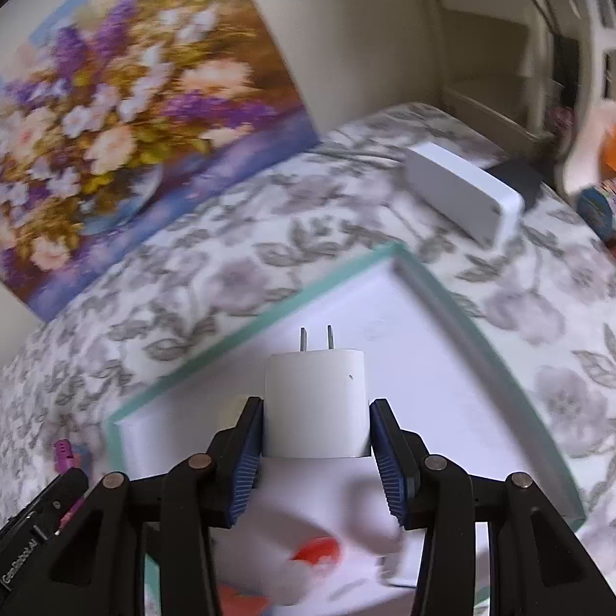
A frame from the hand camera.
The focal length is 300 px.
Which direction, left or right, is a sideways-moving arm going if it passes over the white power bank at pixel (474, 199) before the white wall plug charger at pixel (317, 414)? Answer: left
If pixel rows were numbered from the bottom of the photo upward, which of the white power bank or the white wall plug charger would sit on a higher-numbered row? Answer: the white power bank
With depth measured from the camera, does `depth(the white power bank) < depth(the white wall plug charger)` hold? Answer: no
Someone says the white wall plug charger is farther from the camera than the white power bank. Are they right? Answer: no
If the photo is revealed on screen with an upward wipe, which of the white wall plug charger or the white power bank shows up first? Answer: the white wall plug charger
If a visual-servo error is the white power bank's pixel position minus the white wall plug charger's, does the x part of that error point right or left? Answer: right
